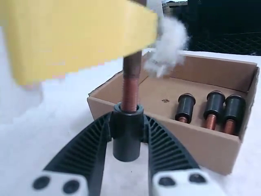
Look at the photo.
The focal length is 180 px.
Camera-to-point at (x=167, y=161) range in cm? A rough figure will do. -> 9
Please determine whether the point at (x=216, y=117) is closer to the camera than the short black sleeve @ (x=127, y=139). -> no
What's the distance to the point at (x=36, y=160) from the camera position in cm? A rough figure will do. -> 21
In the actual world, the point at (x=101, y=149) is how far from the short black sleeve @ (x=127, y=139) in cm? A rough figure will do. -> 2
What is the distance between the camera and the point at (x=101, y=140) in cm? A rough figure will do. -> 10
The point at (x=101, y=149) and the point at (x=225, y=144): which is further from the camera? -> point at (x=225, y=144)
How far from the camera would you say the point at (x=147, y=153) is in cm? A rough figure will do. -> 19
